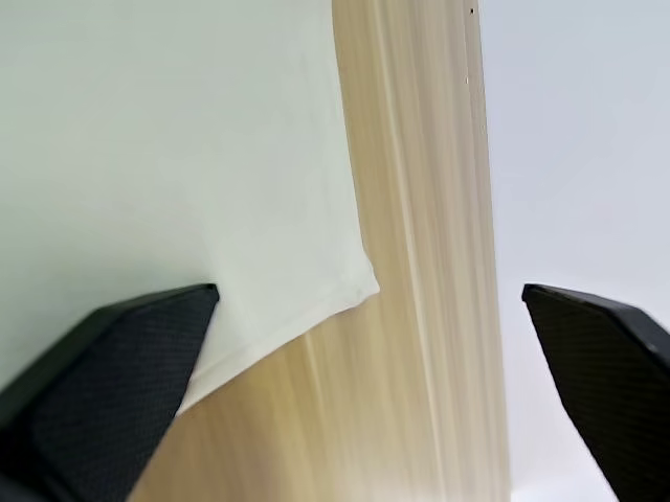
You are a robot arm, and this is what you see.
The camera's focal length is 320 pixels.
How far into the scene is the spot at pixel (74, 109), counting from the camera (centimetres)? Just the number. 8.0
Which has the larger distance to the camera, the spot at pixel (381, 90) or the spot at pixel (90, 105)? spot at pixel (381, 90)
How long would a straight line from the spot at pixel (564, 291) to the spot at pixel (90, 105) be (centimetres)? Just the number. 13.4
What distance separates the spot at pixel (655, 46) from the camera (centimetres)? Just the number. 33.9
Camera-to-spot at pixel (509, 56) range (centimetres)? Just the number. 40.2
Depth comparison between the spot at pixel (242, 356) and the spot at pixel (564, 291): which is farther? spot at pixel (242, 356)
